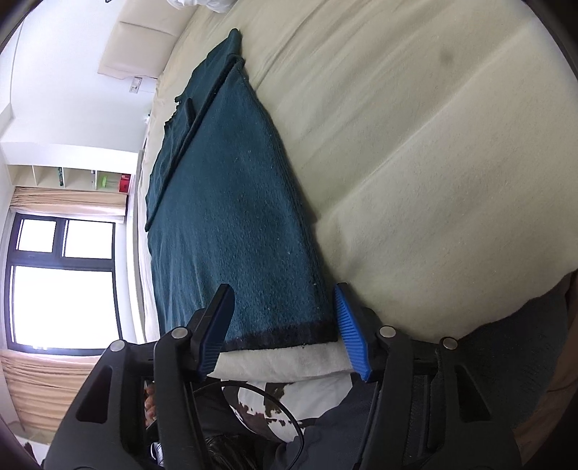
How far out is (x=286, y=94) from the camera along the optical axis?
0.532ft

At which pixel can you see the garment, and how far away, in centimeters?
[231, 224], 19.8 centimeters

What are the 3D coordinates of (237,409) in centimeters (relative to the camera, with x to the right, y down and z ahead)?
(-8.2, 32.6, 31.2)

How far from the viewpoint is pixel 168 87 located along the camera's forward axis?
2.237ft

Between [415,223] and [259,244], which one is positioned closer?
[415,223]

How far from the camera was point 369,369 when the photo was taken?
0.197ft

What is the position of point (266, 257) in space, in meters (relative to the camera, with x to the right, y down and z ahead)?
(-0.011, 0.018, 0.160)

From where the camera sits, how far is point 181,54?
0.699 metres

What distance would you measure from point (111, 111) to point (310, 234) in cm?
238.5

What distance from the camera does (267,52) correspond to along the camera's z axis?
0.185 m

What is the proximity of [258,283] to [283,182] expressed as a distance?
7.5cm

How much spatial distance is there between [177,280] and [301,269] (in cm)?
26.1

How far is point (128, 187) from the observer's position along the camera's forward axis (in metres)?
2.003

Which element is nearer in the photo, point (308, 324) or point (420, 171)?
point (420, 171)

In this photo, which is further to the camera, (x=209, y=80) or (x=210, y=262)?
(x=209, y=80)

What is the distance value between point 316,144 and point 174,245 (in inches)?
11.59

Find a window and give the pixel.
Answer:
(61, 282)

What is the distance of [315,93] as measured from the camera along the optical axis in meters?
0.140

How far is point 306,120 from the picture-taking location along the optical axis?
0.146m
